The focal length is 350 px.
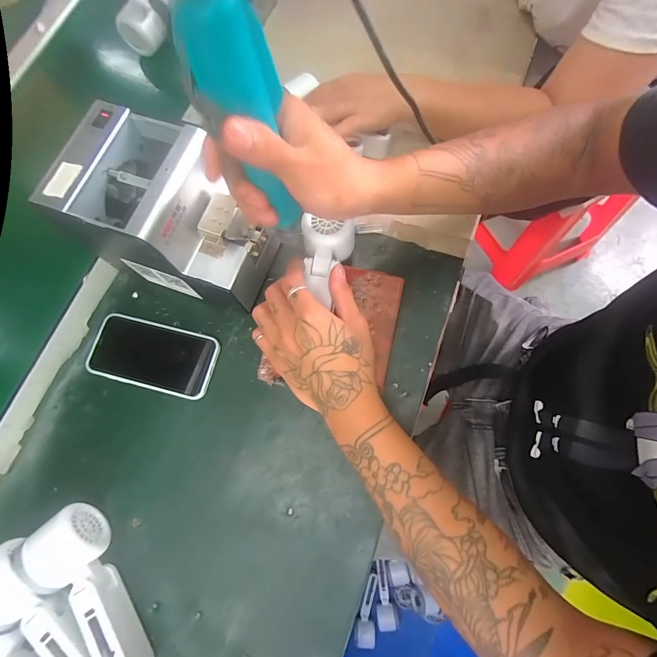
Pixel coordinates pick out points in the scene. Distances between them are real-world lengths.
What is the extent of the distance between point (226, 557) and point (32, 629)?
6.58 inches

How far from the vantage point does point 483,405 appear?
1.617 feet

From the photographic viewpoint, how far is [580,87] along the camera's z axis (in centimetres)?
41.4

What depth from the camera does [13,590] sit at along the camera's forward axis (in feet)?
1.04

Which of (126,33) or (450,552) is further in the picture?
(126,33)

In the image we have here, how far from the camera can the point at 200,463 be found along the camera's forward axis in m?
0.38

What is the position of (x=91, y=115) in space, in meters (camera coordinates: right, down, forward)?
(-0.224, -0.202, 0.331)

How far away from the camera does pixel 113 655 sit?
0.992 ft

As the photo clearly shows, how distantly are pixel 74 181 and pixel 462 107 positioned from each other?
0.42 metres

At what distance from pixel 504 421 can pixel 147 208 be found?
504 mm

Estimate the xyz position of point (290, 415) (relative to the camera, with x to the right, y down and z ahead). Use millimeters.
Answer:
(-44, 98, 396)

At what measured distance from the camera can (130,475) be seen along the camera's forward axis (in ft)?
1.25

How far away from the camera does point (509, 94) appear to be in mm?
410

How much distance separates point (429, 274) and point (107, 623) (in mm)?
474

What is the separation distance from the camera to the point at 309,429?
1.290 ft

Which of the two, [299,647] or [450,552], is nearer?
[450,552]

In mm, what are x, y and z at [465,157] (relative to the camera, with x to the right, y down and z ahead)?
(121, -152, 309)

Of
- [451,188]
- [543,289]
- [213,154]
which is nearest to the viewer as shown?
[213,154]

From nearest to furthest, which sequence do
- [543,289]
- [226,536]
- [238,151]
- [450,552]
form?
[238,151]
[450,552]
[226,536]
[543,289]

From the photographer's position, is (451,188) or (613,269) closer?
(451,188)

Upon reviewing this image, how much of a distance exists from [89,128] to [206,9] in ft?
0.77

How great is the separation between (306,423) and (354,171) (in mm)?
265

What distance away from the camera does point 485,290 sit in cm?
56.0
